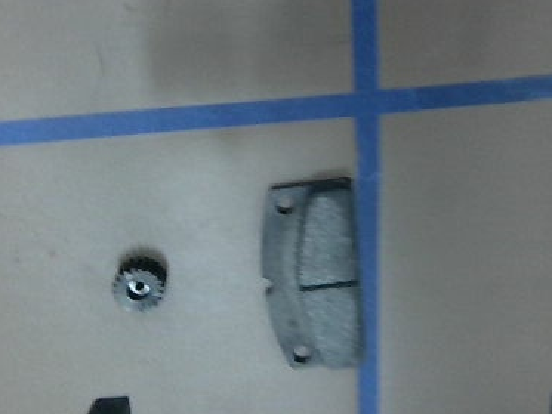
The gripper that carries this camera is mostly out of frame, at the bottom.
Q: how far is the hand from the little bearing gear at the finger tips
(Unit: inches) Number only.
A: 6.4
